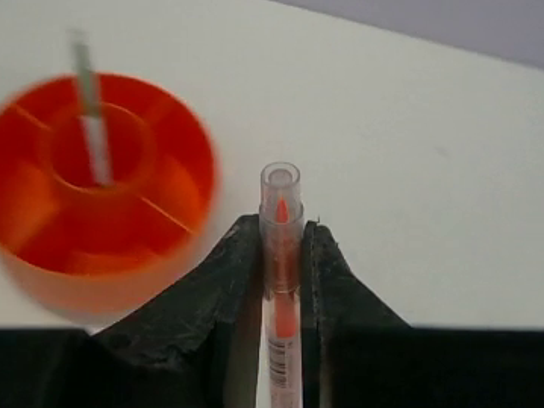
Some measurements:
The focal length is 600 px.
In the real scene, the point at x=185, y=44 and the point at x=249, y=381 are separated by 48.1 cm, point to point.
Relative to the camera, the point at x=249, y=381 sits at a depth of 11.8 cm.
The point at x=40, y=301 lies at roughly 39.4 cm from the camera.
